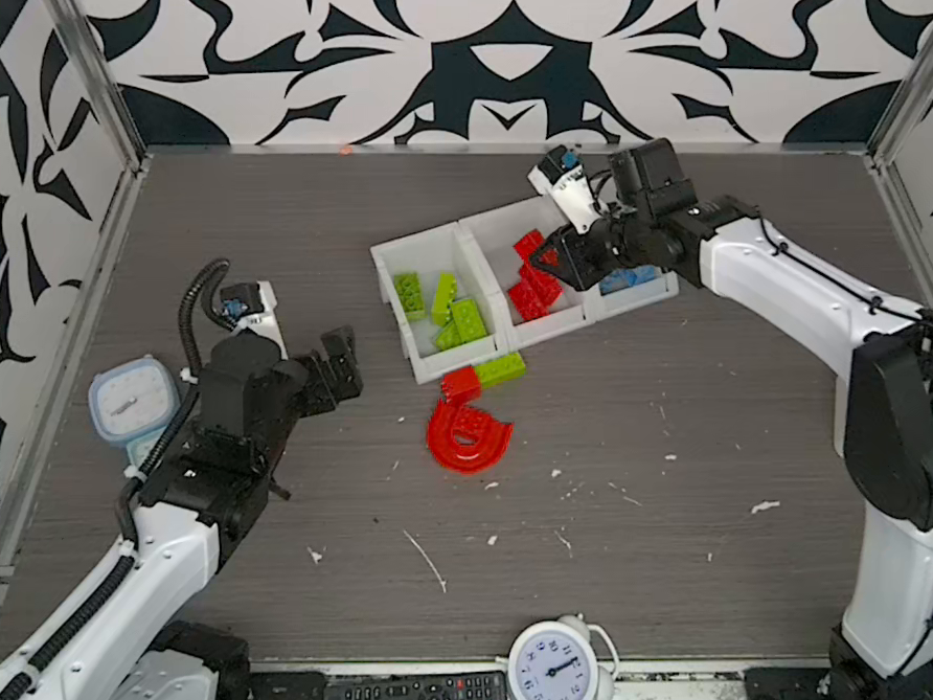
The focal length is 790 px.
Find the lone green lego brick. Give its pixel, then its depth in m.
(408, 284), 1.044 m
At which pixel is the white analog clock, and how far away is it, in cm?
(561, 670), 75.6 cm
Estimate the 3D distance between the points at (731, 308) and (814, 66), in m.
0.664
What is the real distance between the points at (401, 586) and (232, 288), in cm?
36.6
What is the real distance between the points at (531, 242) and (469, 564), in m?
0.361
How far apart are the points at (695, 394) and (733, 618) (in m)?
0.256
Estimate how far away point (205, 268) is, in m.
0.605
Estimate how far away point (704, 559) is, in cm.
85.4
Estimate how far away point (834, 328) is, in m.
0.565
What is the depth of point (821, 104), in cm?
123.4
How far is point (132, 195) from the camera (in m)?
1.227
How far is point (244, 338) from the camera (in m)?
0.671
